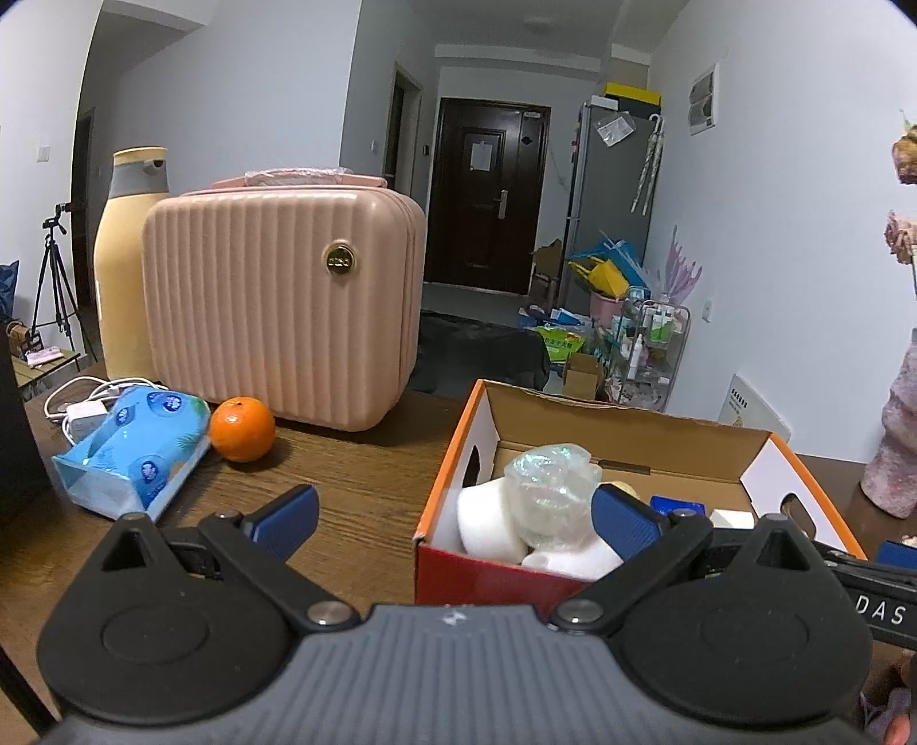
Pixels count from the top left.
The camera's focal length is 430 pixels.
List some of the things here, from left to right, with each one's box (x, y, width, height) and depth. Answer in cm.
blue tissue pack: [52, 386, 158, 136]; 27.6 cm
pink suitcase: [143, 170, 283, 261]; 35.6 cm
orange fruit: [208, 397, 68, 66]; 33.9 cm
orange cardboard box: [414, 381, 451, 234]; 39.4 cm
white paper roll: [457, 477, 71, 87]; 25.2 cm
crumpled plastic bag: [504, 444, 98, 106]; 23.7 cm
white paper roll: [522, 535, 101, 46]; 23.7 cm
gray refrigerator: [558, 97, 96, 217]; 248.5 cm
small brown cardboard box: [562, 352, 42, 49]; 202.6 cm
blue tissue pack: [649, 496, 58, 19]; 32.0 cm

